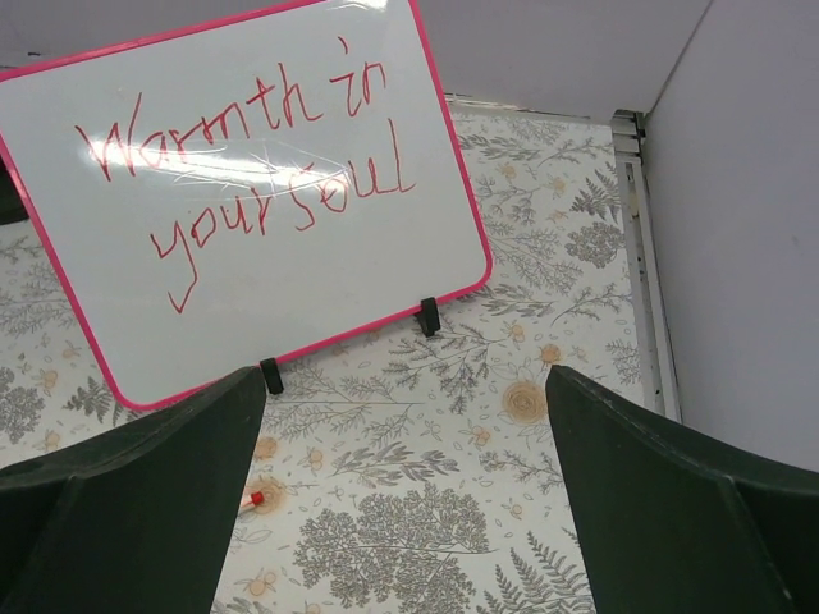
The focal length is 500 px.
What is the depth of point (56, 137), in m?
0.38
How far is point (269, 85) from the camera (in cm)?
41.1
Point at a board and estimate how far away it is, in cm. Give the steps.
Pixel: (243, 184)
Edges: (47, 249), (452, 129)
Size in pixels = sqrt((452 - 47)^2 + (249 - 129)^2) = 422 px
Physical size: about 34.7 cm
Distance = focal length * physical size / size in pixels = 500 * 34.7 / 422 = 41.1 cm
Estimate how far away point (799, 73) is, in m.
0.38
